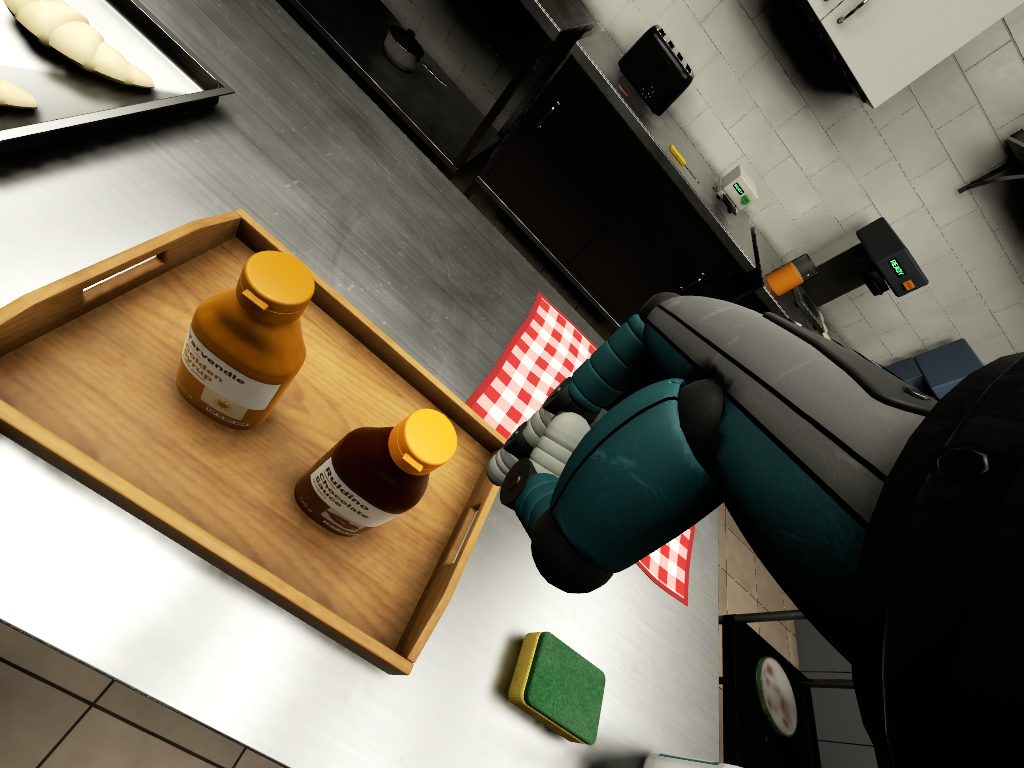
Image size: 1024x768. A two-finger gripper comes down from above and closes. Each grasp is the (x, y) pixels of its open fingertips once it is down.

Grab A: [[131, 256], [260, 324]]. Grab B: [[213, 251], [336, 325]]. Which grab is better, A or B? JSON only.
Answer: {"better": "B", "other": "finger_hits_object"}

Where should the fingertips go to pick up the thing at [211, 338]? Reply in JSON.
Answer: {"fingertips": [[220, 267], [308, 345]]}

